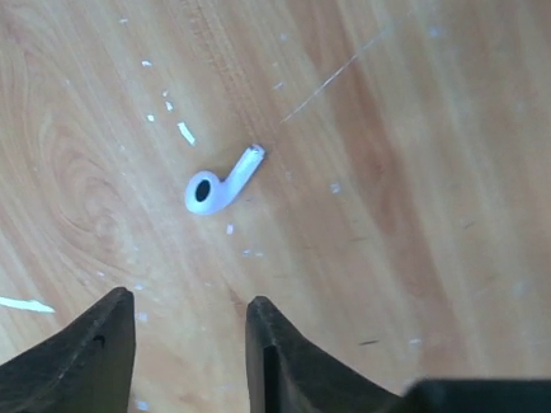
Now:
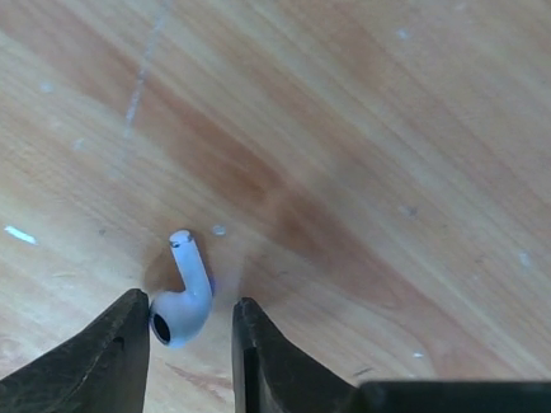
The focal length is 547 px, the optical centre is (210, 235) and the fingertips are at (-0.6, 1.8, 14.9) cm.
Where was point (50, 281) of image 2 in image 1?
[182, 180]
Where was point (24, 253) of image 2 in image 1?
[178, 149]
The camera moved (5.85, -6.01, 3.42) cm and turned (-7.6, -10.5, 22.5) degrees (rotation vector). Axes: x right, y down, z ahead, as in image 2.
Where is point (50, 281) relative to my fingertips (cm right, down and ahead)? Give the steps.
Match in image 1: (182, 180)
Lens distortion: small
Corrected for the turn = (182, 180) rotated by (7.6, 10.5, -22.5) degrees = (247, 102)
Disparity in x = 247 - 50 = 197 px
Pixels from centre = 247 - 210 = 37 px
Depth = (focal length * move right - pixels from centre * move ahead) / disparity = (547 * 5.85 - 37 * 3.42) / 197 = (3199.95 - 126.54) / 197 = 3073.41 / 197 = 15.6 cm
Right of the camera = (x - centre x) * depth / focal length = (50 - 210) * 15.6 / 547 = -4.6 cm
Down from the camera = (y - centre y) * depth / focal length = (281 - 235) * 15.6 / 547 = 1.3 cm
Offset = (right, down, depth) - fingertips = (-4.6, 1.3, 15.6) - (-0.6, 1.8, 14.9) = (-4.0, -0.5, 0.7) cm
Is that point where the fingertips would close? maybe
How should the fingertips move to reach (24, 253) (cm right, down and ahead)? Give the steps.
Match in image 1: (178, 149)
Lens distortion: small
Corrected for the turn = (178, 149) rotated by (7.6, 10.5, -22.5) degrees = (231, 74)
Disparity in x = 231 - 24 = 207 px
Pixels from centre = 231 - 210 = 21 px
Depth = (focal length * move right - pixels from centre * move ahead) / disparity = (547 * 5.85 - 21 * 3.42) / 207 = (3199.95 - 71.82) / 207 = 3128.13 / 207 = 15.1 cm
Right of the camera = (x - centre x) * depth / focal length = (24 - 210) * 15.1 / 547 = -5.1 cm
Down from the camera = (y - centre y) * depth / focal length = (253 - 235) * 15.1 / 547 = 0.5 cm
Offset = (right, down, depth) - fingertips = (-5.1, 0.5, 15.1) - (-0.6, 1.8, 14.9) = (-4.5, -1.3, 0.2) cm
Is that point where the fingertips would close? maybe
